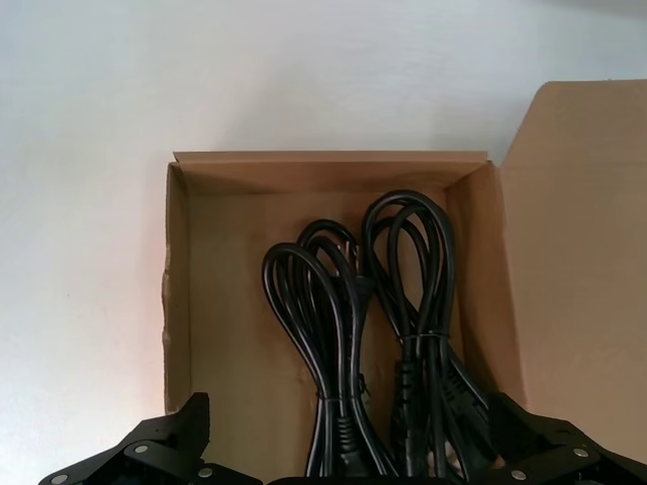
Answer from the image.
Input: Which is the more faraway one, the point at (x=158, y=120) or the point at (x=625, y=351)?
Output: The point at (x=158, y=120).
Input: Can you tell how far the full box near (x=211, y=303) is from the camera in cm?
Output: 23.3 centimeters.
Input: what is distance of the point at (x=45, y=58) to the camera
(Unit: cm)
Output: 24.3 centimeters.
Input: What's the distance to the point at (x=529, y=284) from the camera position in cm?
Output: 21.6 centimeters.
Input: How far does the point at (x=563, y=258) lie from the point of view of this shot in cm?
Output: 22.0 centimeters.
